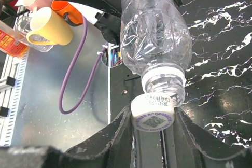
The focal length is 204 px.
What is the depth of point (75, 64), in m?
0.602
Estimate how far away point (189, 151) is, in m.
0.069
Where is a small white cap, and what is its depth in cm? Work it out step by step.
Location: (153, 114)
Opposite edges: (131, 112), (174, 112)
Size in pixels = 174 - 131 = 43 px
Real size: about 2.7 cm
Distance = focal length * real size / size in pixels = 204 * 2.7 / 43 = 12.8 cm
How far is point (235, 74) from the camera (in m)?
0.414
